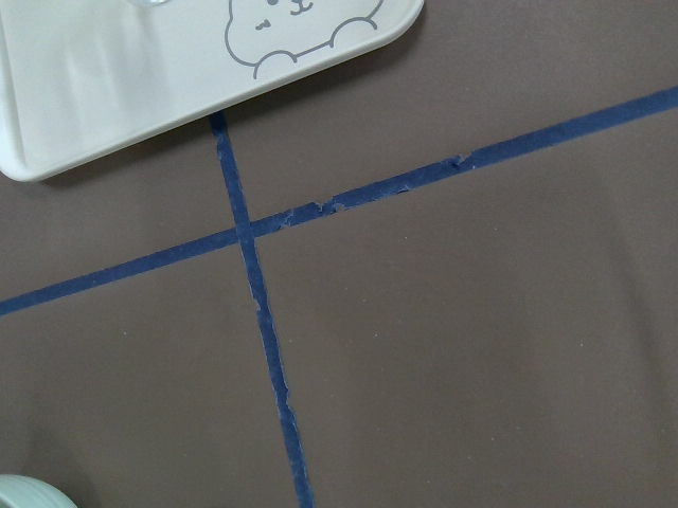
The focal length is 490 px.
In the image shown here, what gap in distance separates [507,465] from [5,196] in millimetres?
374

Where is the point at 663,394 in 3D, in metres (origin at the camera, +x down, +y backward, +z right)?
(0.068, -0.233, 0.155)

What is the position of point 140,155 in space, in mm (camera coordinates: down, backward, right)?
(-64, -321, -131)

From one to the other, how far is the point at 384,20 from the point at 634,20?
0.13 m

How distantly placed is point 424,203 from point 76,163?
0.23 meters

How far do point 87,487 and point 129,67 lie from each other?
11.01 inches

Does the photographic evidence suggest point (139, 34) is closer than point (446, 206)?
No

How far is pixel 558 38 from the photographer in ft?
0.83

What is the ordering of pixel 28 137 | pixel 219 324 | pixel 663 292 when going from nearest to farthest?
1. pixel 663 292
2. pixel 219 324
3. pixel 28 137

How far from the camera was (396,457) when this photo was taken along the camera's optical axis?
0.27 m

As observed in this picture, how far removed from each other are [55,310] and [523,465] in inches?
12.18

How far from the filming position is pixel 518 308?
25.3 centimetres

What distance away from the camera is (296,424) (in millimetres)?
284

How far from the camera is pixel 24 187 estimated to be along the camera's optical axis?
1.139 feet

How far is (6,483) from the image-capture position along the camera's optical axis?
287 millimetres

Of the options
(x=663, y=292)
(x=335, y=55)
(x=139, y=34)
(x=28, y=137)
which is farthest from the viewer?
(x=28, y=137)

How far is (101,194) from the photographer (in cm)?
32.8

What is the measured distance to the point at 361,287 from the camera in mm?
277

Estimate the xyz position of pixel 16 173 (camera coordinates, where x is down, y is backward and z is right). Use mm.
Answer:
(-55, -336, -223)

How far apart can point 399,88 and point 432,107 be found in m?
0.02

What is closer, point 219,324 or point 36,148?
point 219,324

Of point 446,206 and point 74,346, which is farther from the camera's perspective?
point 74,346

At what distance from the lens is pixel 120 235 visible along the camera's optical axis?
32.3cm
